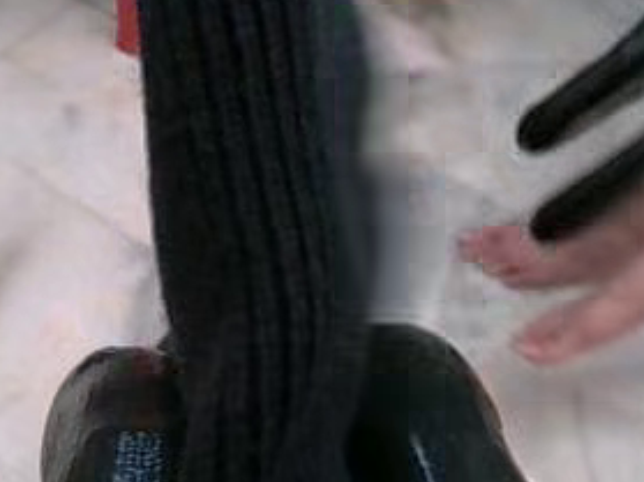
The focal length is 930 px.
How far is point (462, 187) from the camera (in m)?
1.13
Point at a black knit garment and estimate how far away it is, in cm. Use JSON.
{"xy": [250, 35], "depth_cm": 6.2}
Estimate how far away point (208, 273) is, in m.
0.06
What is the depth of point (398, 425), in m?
0.07
